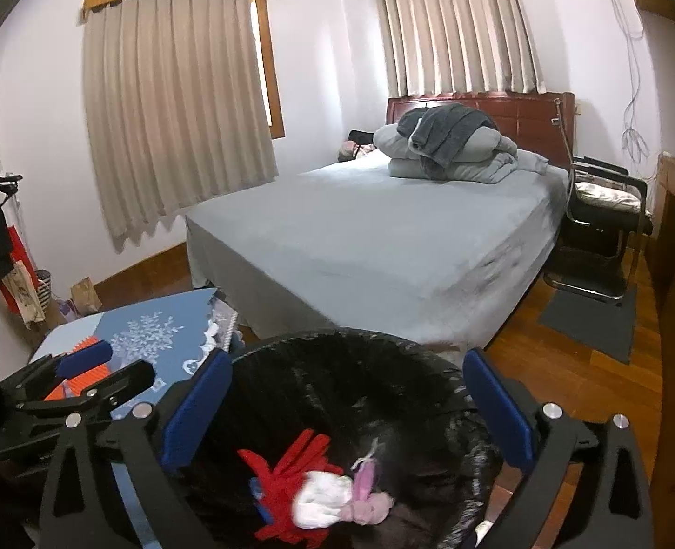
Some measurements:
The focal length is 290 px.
What depth does the camera see the white wad at? Tell me briefly.
25.5 cm from the camera.
Tell me how far into the scene the spot at pixel (216, 181) sits, measured from the camera. Answer in a sentence.
Its depth is about 208.5 cm.
Guess how far the spot at pixel (433, 59) is from the lens. Tell me briefly.
Approximately 185.7 cm.
Where in the image can you see the grey bed?
(394, 229)
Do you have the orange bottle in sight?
no
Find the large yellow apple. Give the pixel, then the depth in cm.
I can't see the large yellow apple here.
